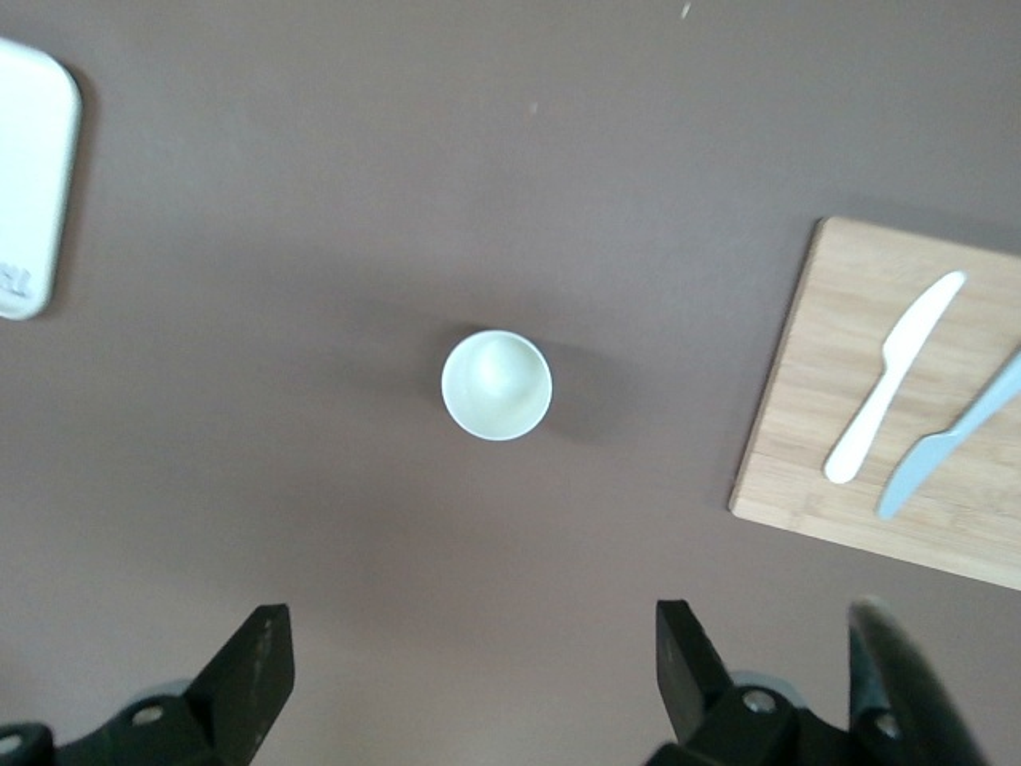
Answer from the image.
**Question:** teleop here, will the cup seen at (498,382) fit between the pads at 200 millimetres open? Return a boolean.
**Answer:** true

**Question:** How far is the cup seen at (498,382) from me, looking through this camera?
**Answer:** about 490 millimetres

